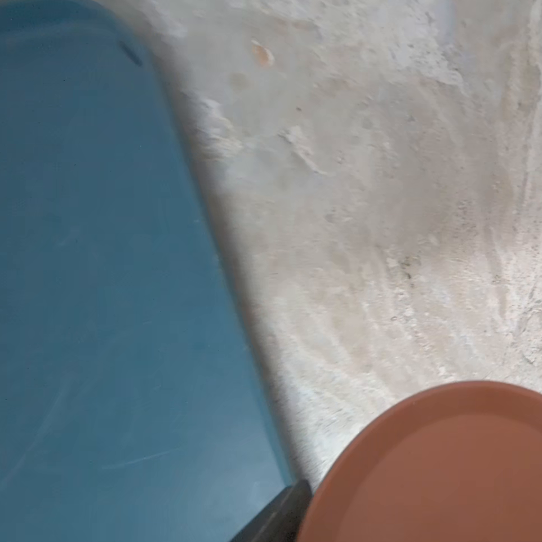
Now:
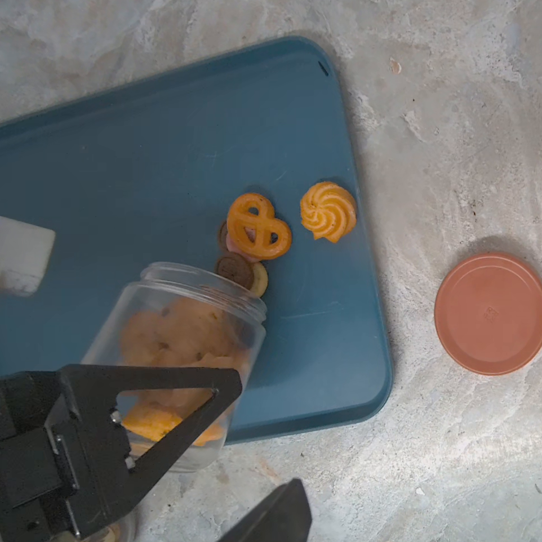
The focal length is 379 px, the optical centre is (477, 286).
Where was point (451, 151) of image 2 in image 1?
[365, 187]
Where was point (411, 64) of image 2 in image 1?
[290, 52]
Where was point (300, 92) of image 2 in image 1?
[89, 93]
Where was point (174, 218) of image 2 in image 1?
out of view
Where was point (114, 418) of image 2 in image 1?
out of view
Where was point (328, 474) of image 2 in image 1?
out of view
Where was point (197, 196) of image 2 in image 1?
out of view
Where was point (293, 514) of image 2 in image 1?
on the gripper
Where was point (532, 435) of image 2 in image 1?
out of view
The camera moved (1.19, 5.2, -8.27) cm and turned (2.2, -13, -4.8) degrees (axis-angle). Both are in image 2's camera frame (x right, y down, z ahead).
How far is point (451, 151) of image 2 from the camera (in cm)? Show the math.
Same point in image 1: (365, 187)
Lens distortion: small, but non-square pixels can throw off triangulation
Depth ≈ 28.0 cm
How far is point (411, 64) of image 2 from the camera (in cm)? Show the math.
Same point in image 1: (290, 52)
Lens distortion: small, but non-square pixels can throw off triangulation
Depth ≈ 27.9 cm
